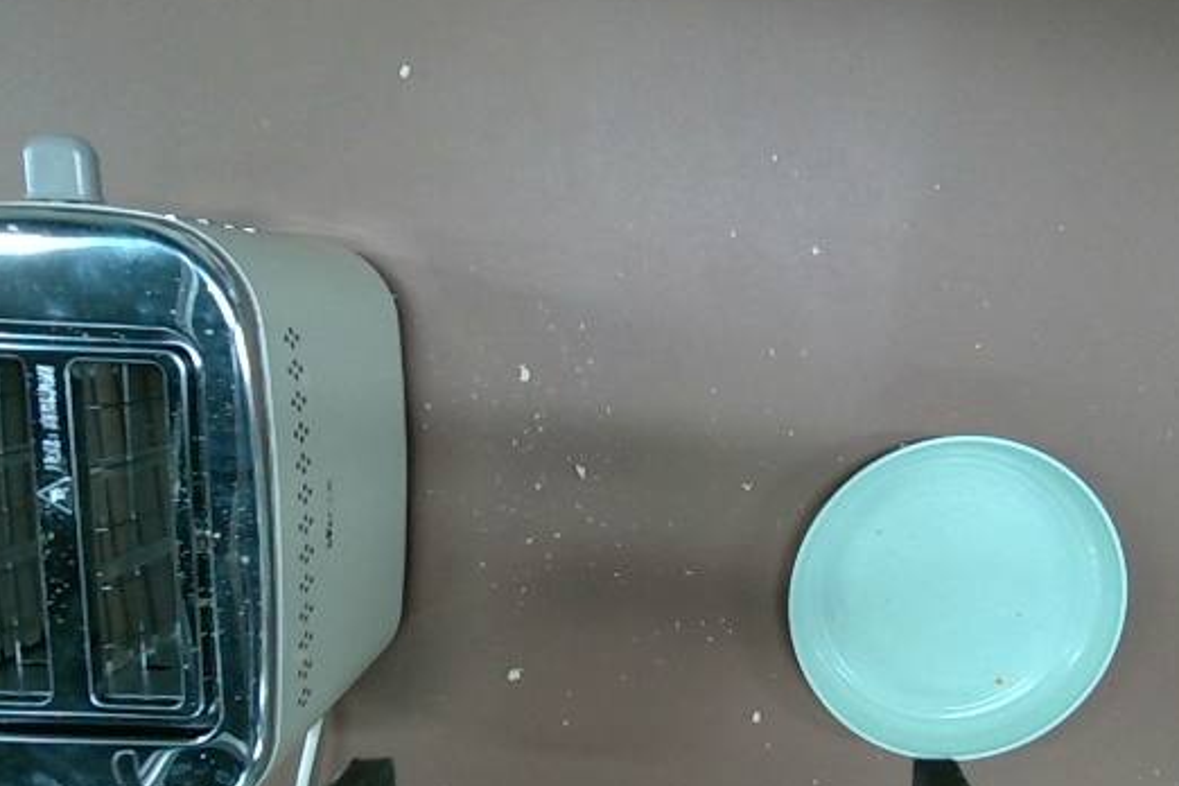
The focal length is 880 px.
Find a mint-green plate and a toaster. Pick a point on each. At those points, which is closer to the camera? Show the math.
Mint-green plate: at (958, 583), depth ≈ 52.6 cm
Toaster: at (195, 378), depth ≈ 32.4 cm
Comparison: 32.4 < 52.6
Closer to the camera: toaster
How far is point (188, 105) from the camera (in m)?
0.48
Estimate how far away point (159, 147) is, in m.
0.48
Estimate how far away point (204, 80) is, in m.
0.48
